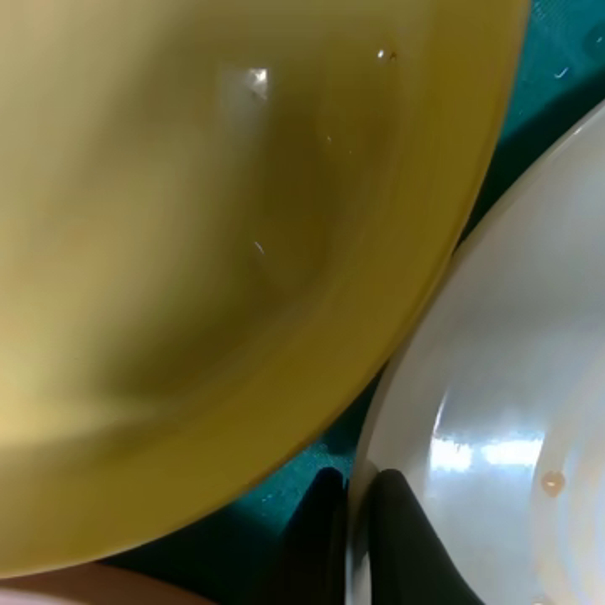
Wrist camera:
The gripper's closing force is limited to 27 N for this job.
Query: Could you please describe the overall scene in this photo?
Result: A large, glossy yellow dish fills the upper left, with a shiny white dish to its right and the edge of a pinkish one at the bottom left. They rest on a dark teal surface with a few small, bright specks that look like droplets. Two dark gripper fingers reach in from the bottom, on either side of the white dish's rim.
Query: From the end effector's own viewpoint, up or down to point at the yellow-green plate at column 121, row 252?
Result: Up
Query: How far do the fingertips need to slide left or right to match up with the yellow-green plate at column 121, row 252?
Result: 1.5 in left
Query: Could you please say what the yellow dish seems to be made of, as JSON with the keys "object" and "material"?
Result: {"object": "yellow dish", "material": "smooth, glossy material, possibly plastic or glazed ceramic"}
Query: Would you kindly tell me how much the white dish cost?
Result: I'm afraid the photo can't show what the white dish cost.
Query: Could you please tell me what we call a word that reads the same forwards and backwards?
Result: A palindrome
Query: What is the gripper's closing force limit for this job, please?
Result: 27 N
